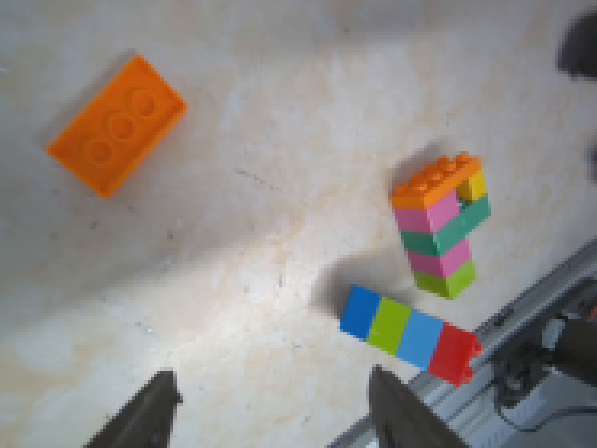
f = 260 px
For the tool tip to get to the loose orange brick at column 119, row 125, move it 0.07 m left, 0.08 m up and 0.07 m forward.
